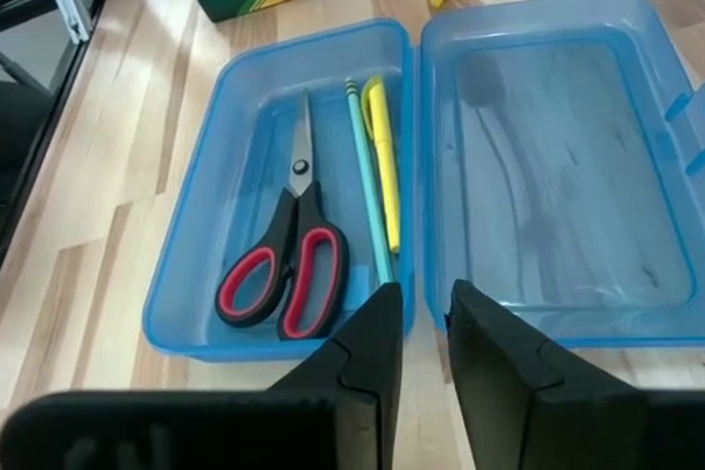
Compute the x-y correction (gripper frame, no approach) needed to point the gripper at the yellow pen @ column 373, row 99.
1.4cm to the left, then 3.3cm up
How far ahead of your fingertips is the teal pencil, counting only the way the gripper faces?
17.4cm
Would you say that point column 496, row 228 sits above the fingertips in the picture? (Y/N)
Y
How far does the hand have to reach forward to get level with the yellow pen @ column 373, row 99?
20.5cm
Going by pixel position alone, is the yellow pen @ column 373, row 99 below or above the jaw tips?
above
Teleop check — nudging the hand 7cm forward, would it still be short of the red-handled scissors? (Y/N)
Y
